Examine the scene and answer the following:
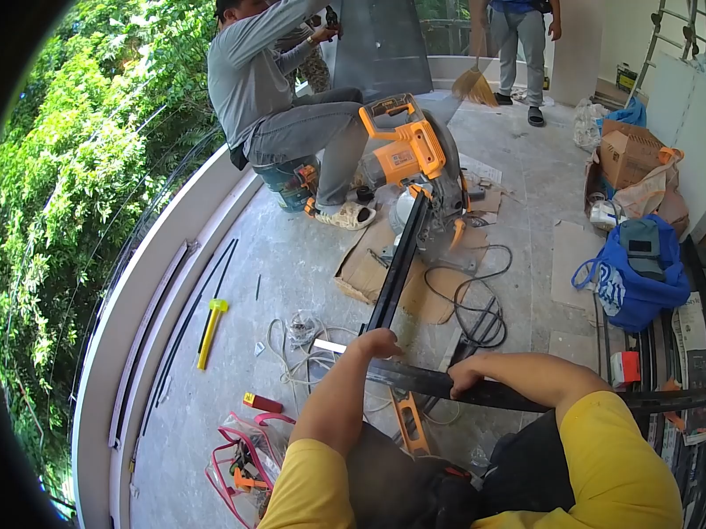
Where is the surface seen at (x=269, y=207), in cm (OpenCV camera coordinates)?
(-44.8, -30.1, 137.3)

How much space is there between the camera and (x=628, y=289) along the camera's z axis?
475mm

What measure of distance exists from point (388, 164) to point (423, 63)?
1768 millimetres

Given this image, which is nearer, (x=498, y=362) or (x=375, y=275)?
(x=498, y=362)

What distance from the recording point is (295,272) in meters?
1.053

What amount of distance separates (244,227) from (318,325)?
0.785m

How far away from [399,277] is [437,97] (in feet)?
5.559

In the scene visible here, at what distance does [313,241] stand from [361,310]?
0.400 metres

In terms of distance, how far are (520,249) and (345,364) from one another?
29.50 inches

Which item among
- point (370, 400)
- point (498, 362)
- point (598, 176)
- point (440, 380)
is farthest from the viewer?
point (598, 176)

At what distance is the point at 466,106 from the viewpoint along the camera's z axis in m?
1.546

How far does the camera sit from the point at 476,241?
0.884m

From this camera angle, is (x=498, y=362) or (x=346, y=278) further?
(x=346, y=278)

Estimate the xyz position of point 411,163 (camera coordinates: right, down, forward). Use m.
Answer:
(0.152, -0.276, 0.685)

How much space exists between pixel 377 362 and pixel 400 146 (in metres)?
0.570

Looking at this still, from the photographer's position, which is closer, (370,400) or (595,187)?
(370,400)

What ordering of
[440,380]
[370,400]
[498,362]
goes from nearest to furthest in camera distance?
[498,362]
[440,380]
[370,400]

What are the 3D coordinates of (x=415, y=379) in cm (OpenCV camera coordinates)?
(14.0, 27.2, 58.4)

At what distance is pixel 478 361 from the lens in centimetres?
45.7

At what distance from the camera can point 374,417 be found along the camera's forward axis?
660 mm

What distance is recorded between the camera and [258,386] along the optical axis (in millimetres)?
800

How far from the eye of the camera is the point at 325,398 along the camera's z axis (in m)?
0.366

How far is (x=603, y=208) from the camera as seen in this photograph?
651mm
